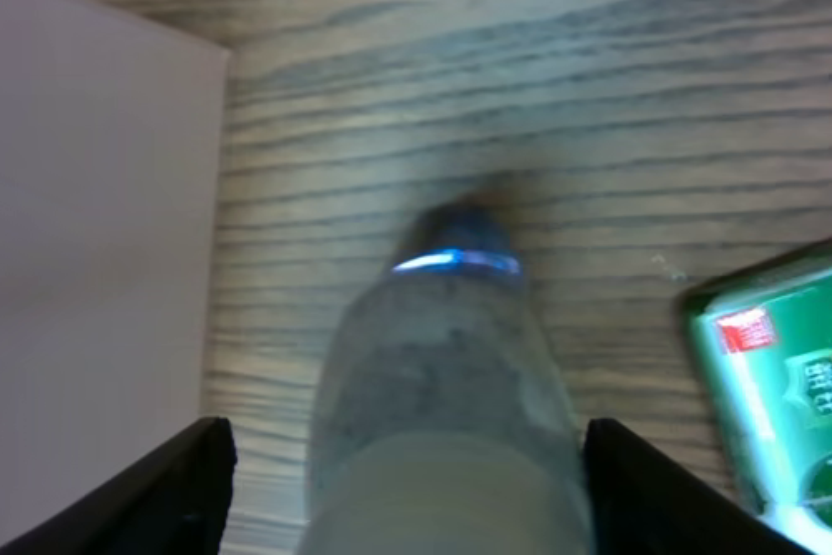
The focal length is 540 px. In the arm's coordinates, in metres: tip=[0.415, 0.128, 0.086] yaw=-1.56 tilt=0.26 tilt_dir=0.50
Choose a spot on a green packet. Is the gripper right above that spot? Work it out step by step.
Green packet: at (804, 328)
Where the gripper would land: (434, 303)
Offset right in the picture ≈ 0.102 m
Offset up in the picture ≈ 0.005 m, ignoring height (the point only appears below the landing spot because of the viewpoint)
Picture right, in the arm's axes = (cos(yaw), sin(yaw)) = (cos(-1.56), sin(-1.56)) = (0.011, -1.000)
Picture up, in the arm's axes = (-sin(yaw), cos(yaw)) = (1.000, 0.011)
Move = offset right * picture right + offset up * picture up = 0.102 * (0.011, -1.000) + 0.005 * (1.000, 0.011) = (0.006, -0.102) m
Goal = tip + move = (0.415, 0.128) + (0.006, -0.102) = (0.421, 0.026) m
Length of the move = sqrt(0.006^2 + (-0.102)^2) = 0.102 m
Lined up (within 0.02 m)? 0.102 >= 0.02, so no
